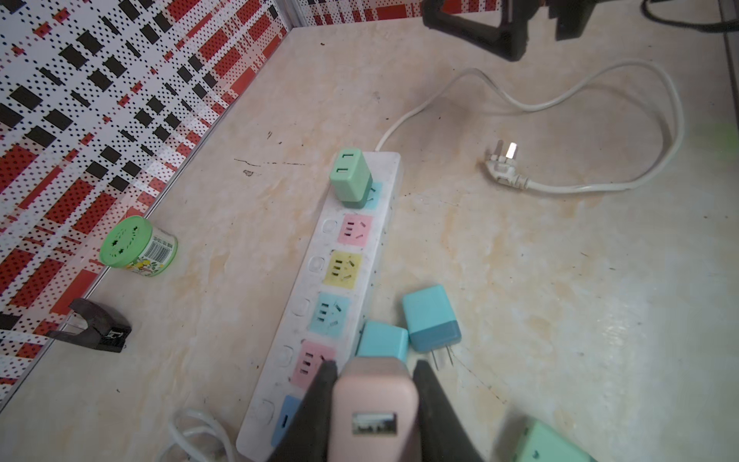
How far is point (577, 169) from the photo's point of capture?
27.2cm

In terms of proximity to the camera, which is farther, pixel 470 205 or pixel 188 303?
pixel 188 303

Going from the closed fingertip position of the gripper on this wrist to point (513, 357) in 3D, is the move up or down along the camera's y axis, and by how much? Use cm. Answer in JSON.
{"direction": "down", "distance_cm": 4.9}

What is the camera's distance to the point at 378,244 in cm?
26.4

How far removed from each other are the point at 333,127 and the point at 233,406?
355 millimetres

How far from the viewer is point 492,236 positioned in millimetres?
264

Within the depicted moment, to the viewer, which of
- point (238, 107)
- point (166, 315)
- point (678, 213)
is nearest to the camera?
point (678, 213)

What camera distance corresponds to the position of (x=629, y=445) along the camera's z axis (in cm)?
17.6

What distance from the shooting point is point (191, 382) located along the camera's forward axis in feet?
0.925

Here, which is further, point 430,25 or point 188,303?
point 188,303

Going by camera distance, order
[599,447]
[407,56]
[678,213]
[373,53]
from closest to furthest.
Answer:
[599,447], [678,213], [407,56], [373,53]

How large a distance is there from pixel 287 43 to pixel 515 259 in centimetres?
62.4

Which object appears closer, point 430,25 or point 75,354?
point 430,25

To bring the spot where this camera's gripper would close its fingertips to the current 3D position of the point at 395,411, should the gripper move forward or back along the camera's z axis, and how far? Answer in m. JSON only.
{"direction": "back", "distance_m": 0.022}

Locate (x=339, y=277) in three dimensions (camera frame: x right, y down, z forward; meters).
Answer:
(-0.035, 0.045, 0.256)

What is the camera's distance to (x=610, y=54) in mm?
327

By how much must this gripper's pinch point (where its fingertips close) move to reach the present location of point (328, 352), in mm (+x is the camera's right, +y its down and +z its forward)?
(-40, 51, 133)

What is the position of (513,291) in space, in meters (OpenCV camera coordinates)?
(0.126, 0.054, 0.237)

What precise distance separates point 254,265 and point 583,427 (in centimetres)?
34.6

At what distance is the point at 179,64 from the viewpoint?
0.483m

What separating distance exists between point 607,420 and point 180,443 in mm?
327

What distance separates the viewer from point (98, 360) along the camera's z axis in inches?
12.96

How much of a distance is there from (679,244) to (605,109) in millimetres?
158

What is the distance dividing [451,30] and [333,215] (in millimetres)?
188

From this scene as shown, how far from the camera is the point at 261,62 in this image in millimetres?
608

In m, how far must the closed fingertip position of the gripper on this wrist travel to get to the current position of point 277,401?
0.174

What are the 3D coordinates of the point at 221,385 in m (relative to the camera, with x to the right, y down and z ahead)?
(-0.161, 0.154, 0.271)
